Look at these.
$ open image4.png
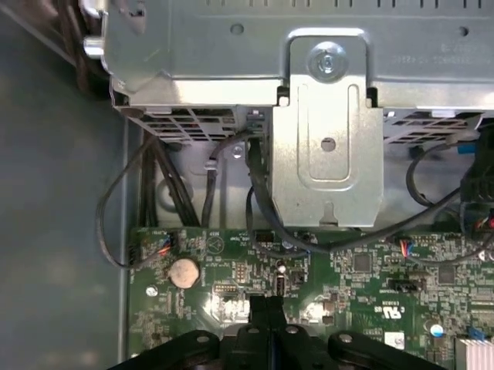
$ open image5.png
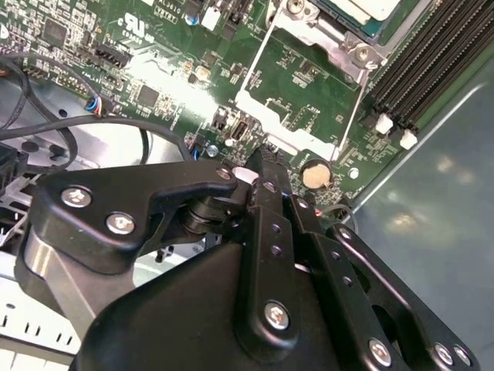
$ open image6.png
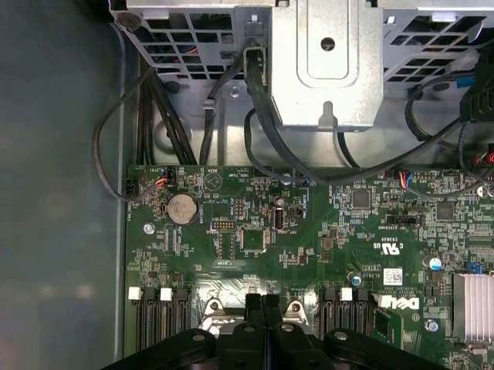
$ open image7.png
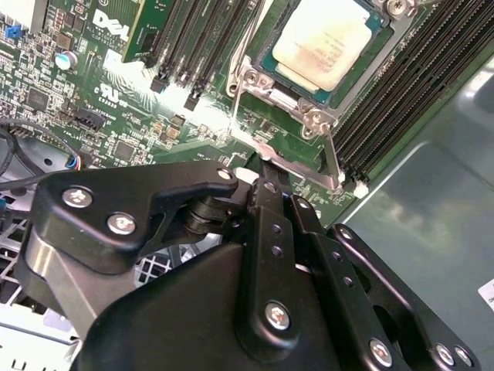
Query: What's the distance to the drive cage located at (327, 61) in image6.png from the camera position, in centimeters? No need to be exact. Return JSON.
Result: {"value_cm": 13}
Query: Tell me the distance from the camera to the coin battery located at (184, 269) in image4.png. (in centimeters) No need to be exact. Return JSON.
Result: {"value_cm": 21}
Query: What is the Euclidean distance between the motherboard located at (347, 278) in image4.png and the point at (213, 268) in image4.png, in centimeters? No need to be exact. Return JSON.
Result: {"value_cm": 9}
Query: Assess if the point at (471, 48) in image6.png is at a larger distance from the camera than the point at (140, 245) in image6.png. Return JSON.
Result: {"value": false}
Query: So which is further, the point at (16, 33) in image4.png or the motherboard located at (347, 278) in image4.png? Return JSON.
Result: {"value": "motherboard located at (347, 278) in image4.png"}
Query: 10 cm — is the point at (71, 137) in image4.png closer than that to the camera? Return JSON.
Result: {"value": false}
